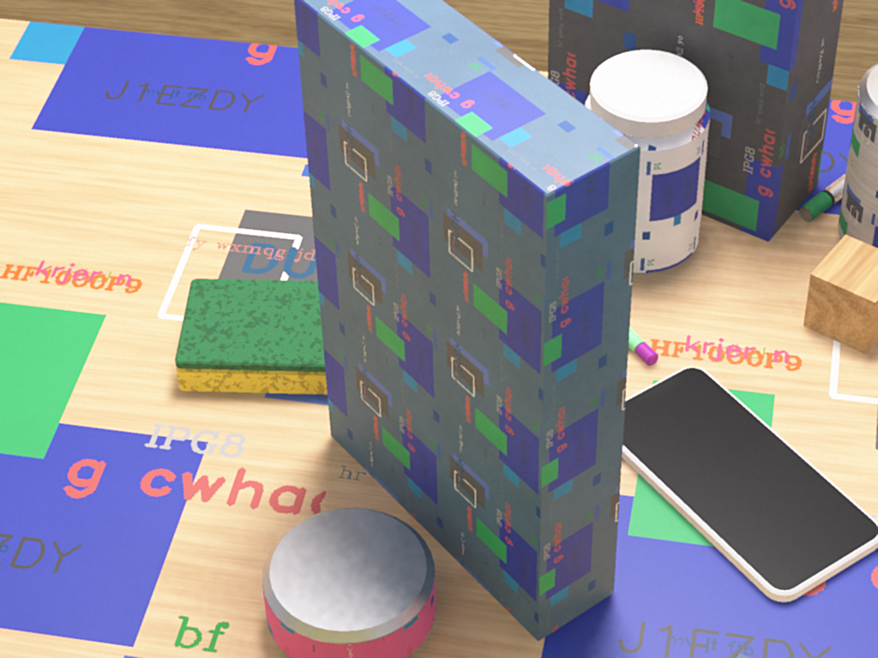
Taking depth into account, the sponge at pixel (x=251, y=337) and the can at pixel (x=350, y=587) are 19.5 centimetres apart.
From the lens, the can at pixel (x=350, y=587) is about 100.2 centimetres away.
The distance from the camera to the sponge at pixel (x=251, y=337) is 114.3 centimetres.
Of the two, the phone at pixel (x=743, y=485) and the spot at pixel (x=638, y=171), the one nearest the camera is the spot at pixel (x=638, y=171).
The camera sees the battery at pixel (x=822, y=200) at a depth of 123.9 centimetres.
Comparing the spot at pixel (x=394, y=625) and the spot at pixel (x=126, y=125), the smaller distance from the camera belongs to the spot at pixel (x=394, y=625).
